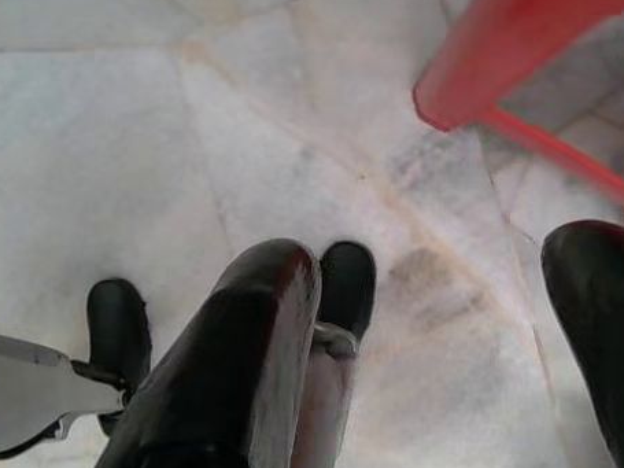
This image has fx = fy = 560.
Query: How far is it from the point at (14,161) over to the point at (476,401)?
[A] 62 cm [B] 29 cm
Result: A
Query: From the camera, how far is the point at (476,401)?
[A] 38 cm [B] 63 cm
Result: B
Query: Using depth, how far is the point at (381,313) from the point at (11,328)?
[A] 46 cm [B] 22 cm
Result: A
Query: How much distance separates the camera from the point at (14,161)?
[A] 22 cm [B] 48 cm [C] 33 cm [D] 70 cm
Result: D
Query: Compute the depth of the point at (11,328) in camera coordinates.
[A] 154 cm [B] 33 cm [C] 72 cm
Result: C
